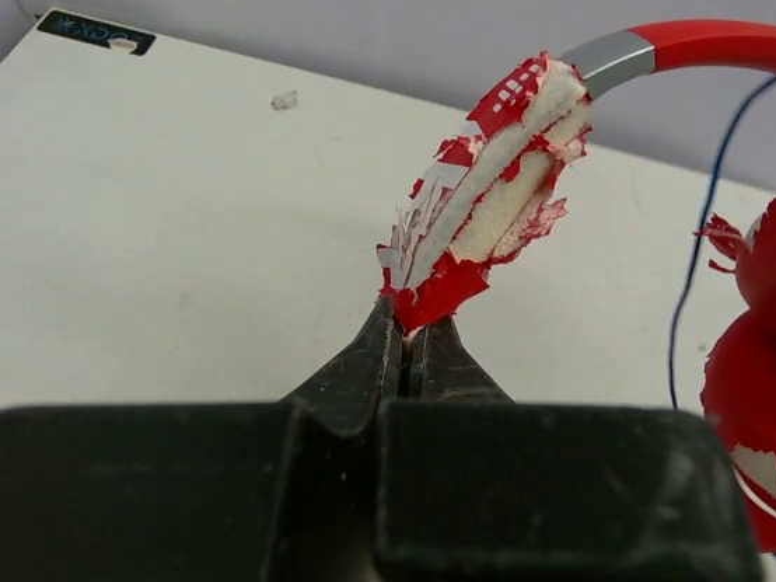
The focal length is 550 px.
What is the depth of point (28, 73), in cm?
52.6
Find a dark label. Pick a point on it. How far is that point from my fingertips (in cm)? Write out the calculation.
Where the fingertips would meet: pixel (418, 312), depth ~ 14.9 cm
Dark label: pixel (91, 31), depth ~ 56.6 cm
Forward = object depth - fingertip depth = 56.6 - 14.9 = 41.7 cm
Right of the fingertips ~ -35.5 cm
Down from the fingertips ~ -24.5 cm
Straight-line distance = sqrt(forward**2 + right**2 + down**2) = sqrt(41.7**2 + (-35.5)**2 + (-24.5)**2) = 60.0 cm
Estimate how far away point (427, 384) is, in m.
0.088
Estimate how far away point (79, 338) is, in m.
0.410
